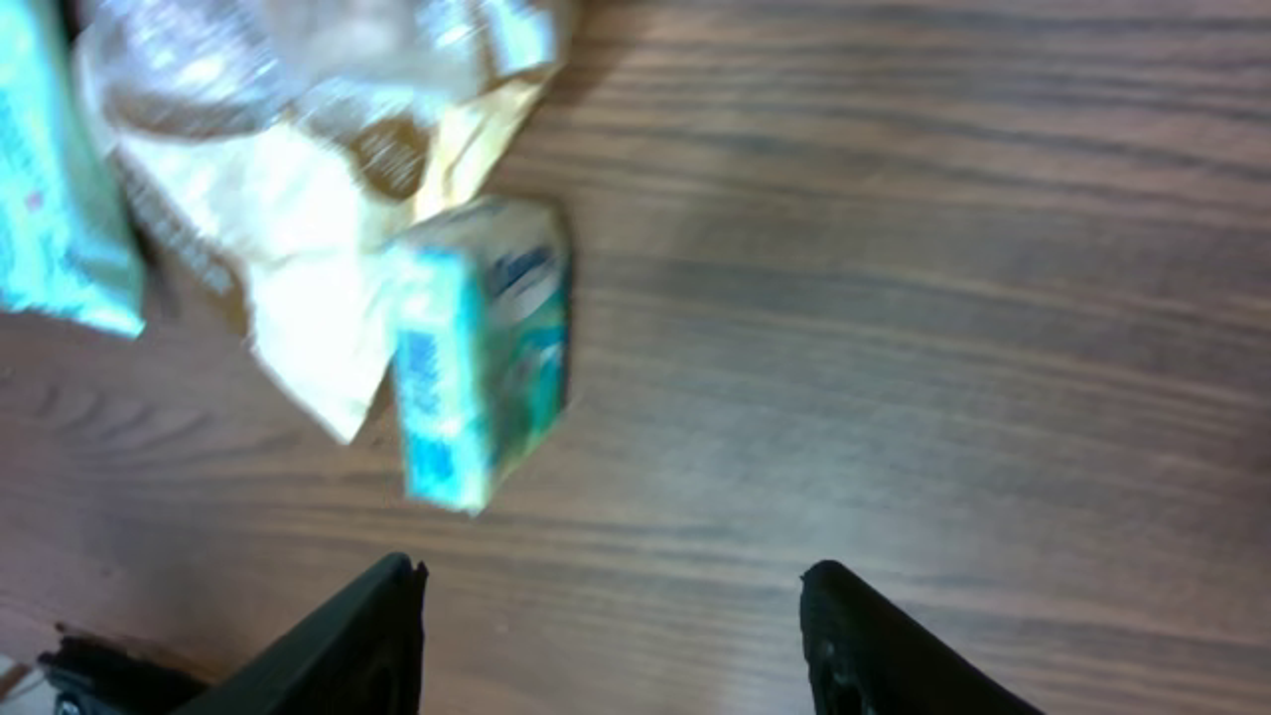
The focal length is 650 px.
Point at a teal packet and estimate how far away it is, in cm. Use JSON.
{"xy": [483, 257], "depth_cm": 14.7}
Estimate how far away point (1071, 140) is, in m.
0.139
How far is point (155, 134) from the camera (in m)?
0.173
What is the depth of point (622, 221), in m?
0.180
